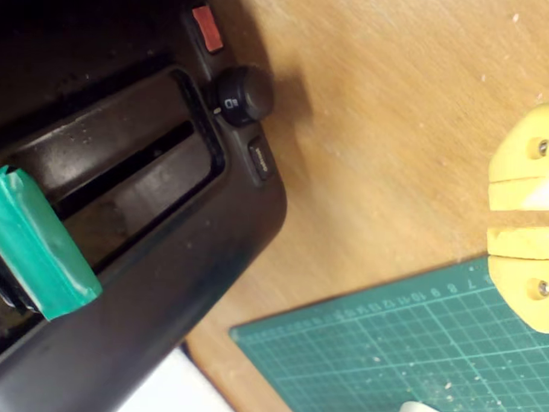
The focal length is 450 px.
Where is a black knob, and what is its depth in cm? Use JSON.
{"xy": [243, 95], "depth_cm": 27.3}
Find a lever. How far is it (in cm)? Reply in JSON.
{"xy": [29, 241], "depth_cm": 16.6}
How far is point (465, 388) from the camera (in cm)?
38.6
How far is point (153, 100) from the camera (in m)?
0.245
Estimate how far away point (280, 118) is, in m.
0.349
